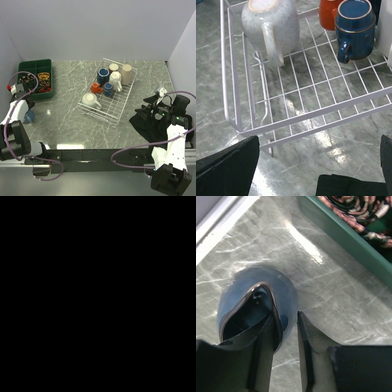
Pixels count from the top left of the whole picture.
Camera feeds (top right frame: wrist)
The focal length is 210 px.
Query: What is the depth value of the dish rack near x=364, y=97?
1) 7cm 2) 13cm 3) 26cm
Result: 3
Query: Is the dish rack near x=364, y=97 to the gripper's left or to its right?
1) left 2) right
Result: 2
